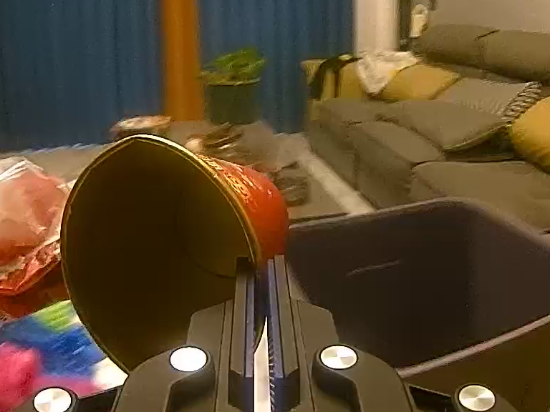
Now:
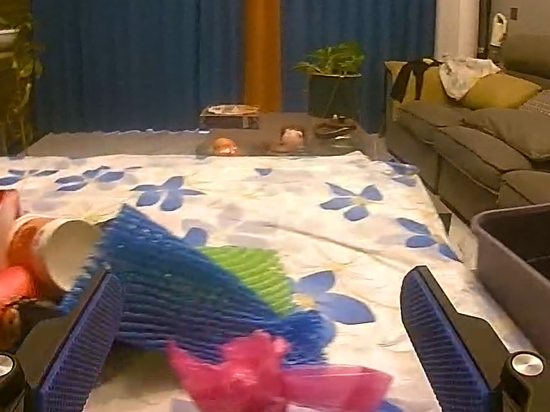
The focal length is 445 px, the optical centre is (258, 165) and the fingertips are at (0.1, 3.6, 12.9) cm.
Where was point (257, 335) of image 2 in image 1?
[4, 347]
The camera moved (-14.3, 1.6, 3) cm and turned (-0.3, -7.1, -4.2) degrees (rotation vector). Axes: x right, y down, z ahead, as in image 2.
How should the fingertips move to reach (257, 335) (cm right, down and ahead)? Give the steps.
Same point in image 1: (4, 347)
Lens distortion: too large to triangulate
Depth by eye ≈ 23.0 cm
Right of the camera ≈ -0.1 cm
Down from the camera ≈ 9.3 cm
Offset = (right, down, depth) - fingertips = (-0.1, 9.3, 23.0) - (0.1, 3.6, 12.9) = (-0.2, 5.7, 10.1) cm
Would the fingertips close on that exact spot? no
